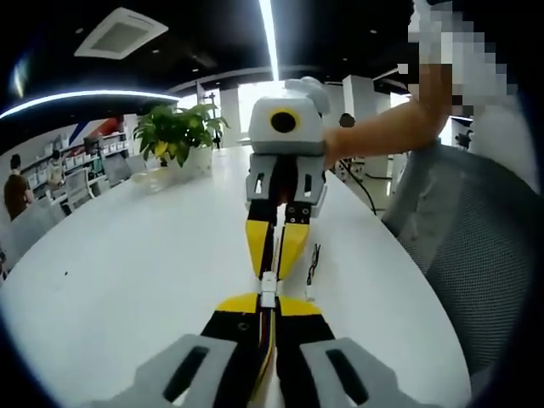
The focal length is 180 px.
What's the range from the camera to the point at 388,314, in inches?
5.0in

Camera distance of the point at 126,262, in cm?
21.8cm

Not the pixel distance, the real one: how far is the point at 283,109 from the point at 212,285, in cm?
20.1cm

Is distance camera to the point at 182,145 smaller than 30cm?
no

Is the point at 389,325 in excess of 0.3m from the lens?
no

